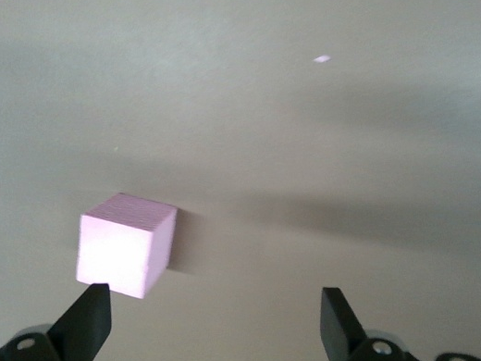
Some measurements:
What does the pale pink block at (x=126, y=234) measure across? Report lengths in cm.
8.4
Depth to the pale pink block at (x=126, y=234), please. Report lengths in cm.
28.2
